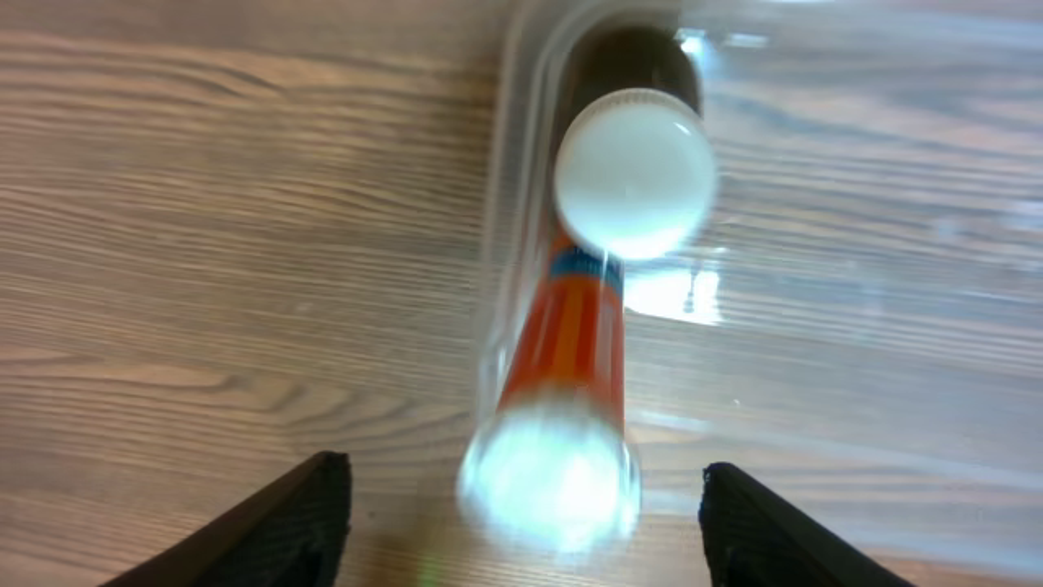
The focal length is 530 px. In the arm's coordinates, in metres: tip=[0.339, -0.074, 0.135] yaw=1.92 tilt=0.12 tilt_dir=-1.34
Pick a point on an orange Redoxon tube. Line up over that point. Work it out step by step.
Orange Redoxon tube: at (566, 361)
Going straight down, the gripper lands at: (520, 473)
Gap right in the picture ≈ 0.007 m
Gap up in the picture ≈ 0.013 m
Picture right, in the arm's axes = (cos(yaw), sin(yaw)) = (cos(1.92), sin(1.92)) = (-0.342, 0.940)
Picture up, in the arm's axes = (-sin(yaw), cos(yaw)) = (-0.940, -0.342)
Move = gap right * picture right + gap up * picture up = 0.007 * (-0.342, 0.940) + 0.013 * (-0.940, -0.342) = (-0.015, 0.002) m
Target = tip + move = (0.339, -0.074) + (-0.015, 0.002) = (0.324, -0.072) m
Length of the move = sqrt((-0.015)^2 + 0.002^2) = 0.015 m
Already lined up (within 0.02 m)? 0.015 < 0.02, so yes
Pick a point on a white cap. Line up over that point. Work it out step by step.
White cap: at (636, 172)
Going straight down, the gripper lands at: (520, 473)
Gap right in the picture ≈ 0.018 m
Gap up in the picture ≈ 0.052 m
Picture right, in the arm's axes = (cos(yaw), sin(yaw)) = (cos(1.92), sin(1.92)) = (-0.342, 0.940)
Picture up, in the arm's axes = (-sin(yaw), cos(yaw)) = (-0.940, -0.342)
Move = gap right * picture right + gap up * picture up = 0.018 * (-0.342, 0.940) + 0.052 * (-0.940, -0.342) = (-0.055, -0.001) m
Target = tip + move = (0.339, -0.074) + (-0.055, -0.001) = (0.284, -0.075) m
Length of the move = sqrt((-0.055)^2 + (-0.001)^2) = 0.055 m
Already lined up (within 0.02 m)? 0.055 >= 0.02, so no
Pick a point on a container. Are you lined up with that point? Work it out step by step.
Container: at (835, 325)
Going straight down, the gripper lands at: (520, 473)
Gap right in the picture ≈ 0.119 m
Gap up in the picture ≈ -0.035 m (measured parallel to the ground, though from here the point appears above the landing spot)
Picture right, in the arm's axes = (cos(yaw), sin(yaw)) = (cos(1.92), sin(1.92)) = (-0.342, 0.940)
Picture up, in the arm's axes = (-sin(yaw), cos(yaw)) = (-0.940, -0.342)
Move = gap right * picture right + gap up * picture up = 0.119 * (-0.342, 0.940) + (-0.035) * (-0.940, -0.342) = (-0.008, 0.124) m
Target = tip + move = (0.339, -0.074) + (-0.008, 0.124) = (0.331, 0.050) m
Length of the move = sqrt((-0.008)^2 + 0.124^2) = 0.124 m
Lined up (within 0.02 m)? 0.124 >= 0.02, so no
